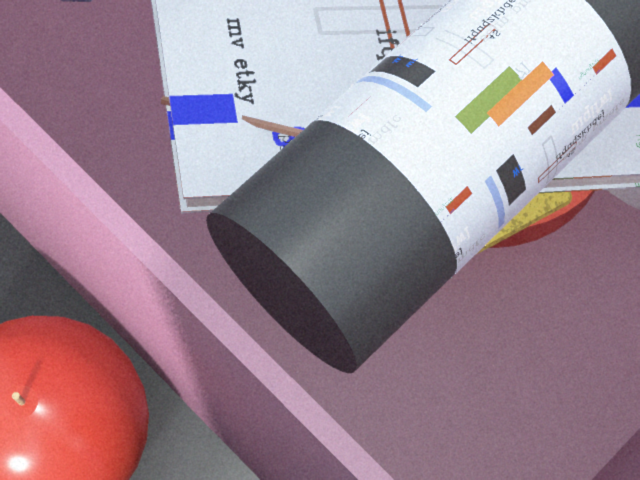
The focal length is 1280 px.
Question: How far back from the lens is the surface at (504, 38)?
A: 1.668 m
B: 0.769 m
C: 3.616 m
D: 0.355 m
Answer: D: 0.355 m

Question: Distance of the surface at (218, 370) from the lens?
A: 0.558 m
B: 0.350 m
Answer: B: 0.350 m

Question: farther from camera: the surface at (237, 455) than the surface at (592, 147)?
A: No
B: Yes
Answer: B: Yes

Question: Depth to the surface at (398, 472), please.
A: 0.255 m
B: 0.064 m
C: 0.128 m
D: 0.510 m
Answer: D: 0.510 m

